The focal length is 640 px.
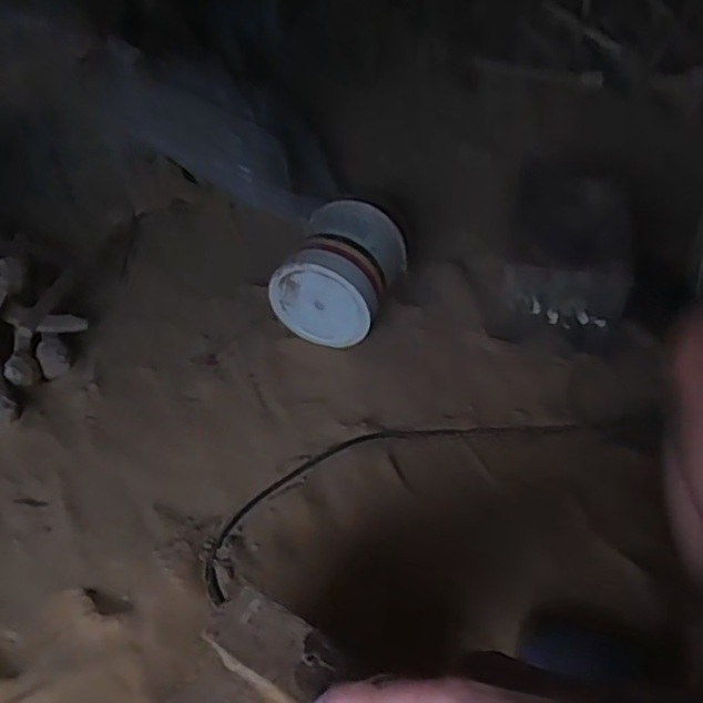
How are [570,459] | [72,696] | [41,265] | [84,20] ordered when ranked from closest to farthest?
1. [72,696]
2. [570,459]
3. [84,20]
4. [41,265]

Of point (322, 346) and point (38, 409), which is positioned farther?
point (322, 346)

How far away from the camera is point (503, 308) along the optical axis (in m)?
1.044

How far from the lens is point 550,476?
35.50 inches

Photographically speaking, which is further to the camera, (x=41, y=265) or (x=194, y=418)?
(x=41, y=265)

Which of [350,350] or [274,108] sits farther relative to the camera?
[274,108]

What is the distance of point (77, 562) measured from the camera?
78.6 cm

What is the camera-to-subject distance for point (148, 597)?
2.486 ft

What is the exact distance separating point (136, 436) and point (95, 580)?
225mm

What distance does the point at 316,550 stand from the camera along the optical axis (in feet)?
2.625

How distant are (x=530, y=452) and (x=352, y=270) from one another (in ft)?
1.237

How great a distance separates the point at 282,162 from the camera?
4.048 feet

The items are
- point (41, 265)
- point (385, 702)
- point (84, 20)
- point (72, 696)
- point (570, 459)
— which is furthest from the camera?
point (41, 265)

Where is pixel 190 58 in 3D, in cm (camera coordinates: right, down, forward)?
(-32.5, -59.1, 129.5)

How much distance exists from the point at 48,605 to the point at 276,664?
0.356m

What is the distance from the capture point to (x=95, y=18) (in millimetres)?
1047

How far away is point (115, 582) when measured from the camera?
0.769m

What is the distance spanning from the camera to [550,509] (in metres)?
0.869

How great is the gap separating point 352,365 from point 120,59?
65.1 cm

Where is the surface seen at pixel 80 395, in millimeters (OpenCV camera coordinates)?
(-419, 68, 992)

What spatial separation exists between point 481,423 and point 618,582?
0.282 m

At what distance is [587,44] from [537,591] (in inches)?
51.26

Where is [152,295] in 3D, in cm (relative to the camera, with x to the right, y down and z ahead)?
(-35.4, -9.9, 114.1)
